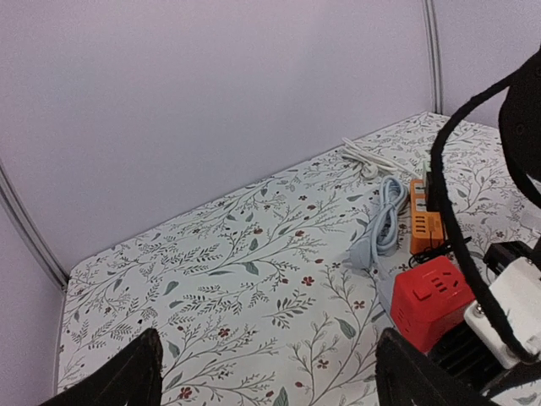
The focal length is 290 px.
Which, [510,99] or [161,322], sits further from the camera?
[161,322]

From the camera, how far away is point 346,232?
43.6cm

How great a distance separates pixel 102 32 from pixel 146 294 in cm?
46.3

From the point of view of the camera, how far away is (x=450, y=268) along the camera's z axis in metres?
0.221

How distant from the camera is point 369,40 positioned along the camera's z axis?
2.122 feet

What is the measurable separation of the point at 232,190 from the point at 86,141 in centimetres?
33.0

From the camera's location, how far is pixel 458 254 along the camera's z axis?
0.093 metres

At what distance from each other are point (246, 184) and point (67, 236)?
41.7 cm

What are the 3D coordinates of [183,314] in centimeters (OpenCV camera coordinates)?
(-11.6, 15.8, 36.4)

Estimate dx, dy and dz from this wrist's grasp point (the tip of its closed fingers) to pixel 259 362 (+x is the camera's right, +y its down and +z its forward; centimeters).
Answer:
(-1.0, 12.6, 18.9)

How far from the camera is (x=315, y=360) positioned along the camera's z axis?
0.881 ft

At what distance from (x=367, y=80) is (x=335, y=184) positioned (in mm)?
337

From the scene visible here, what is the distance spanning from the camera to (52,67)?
1.248 feet

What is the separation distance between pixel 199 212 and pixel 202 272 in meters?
0.187

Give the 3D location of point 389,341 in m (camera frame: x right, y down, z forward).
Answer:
(0.041, 0.048, 0.083)

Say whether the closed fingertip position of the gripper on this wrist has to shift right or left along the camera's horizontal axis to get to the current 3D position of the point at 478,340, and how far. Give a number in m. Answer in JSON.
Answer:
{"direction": "right", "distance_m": 0.091}

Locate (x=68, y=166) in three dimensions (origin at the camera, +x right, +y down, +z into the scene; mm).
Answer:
(-384, -63, 460)

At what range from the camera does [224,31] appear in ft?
1.638

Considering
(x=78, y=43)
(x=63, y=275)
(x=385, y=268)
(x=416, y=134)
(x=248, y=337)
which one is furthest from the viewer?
(x=416, y=134)

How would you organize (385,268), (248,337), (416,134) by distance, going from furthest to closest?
(416,134), (385,268), (248,337)

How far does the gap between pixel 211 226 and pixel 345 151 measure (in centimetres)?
34.8

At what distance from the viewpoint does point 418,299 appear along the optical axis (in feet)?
0.677

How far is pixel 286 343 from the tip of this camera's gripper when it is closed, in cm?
23.1

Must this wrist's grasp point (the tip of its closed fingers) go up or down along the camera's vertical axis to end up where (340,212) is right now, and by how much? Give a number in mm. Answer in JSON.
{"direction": "up", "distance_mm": 30}

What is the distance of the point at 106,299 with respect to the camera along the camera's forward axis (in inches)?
16.39

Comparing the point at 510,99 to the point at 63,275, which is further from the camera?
the point at 63,275

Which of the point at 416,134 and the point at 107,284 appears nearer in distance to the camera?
the point at 107,284
